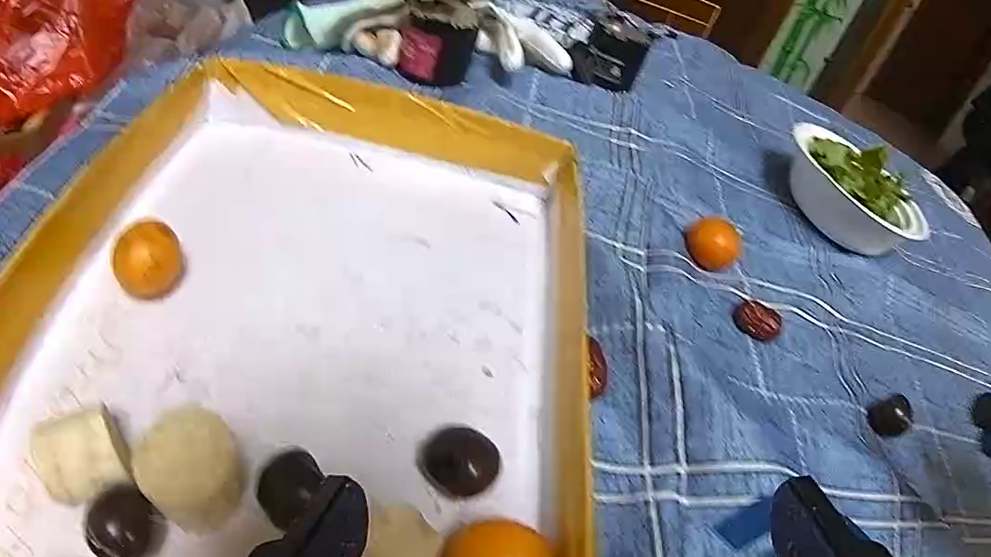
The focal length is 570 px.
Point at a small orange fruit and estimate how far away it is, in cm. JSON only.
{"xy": [714, 242], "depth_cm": 34.5}
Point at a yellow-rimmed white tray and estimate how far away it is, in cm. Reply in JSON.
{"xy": [384, 280], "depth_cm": 25.7}
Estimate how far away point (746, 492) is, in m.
0.23
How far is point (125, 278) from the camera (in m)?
0.18
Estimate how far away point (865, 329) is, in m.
0.38
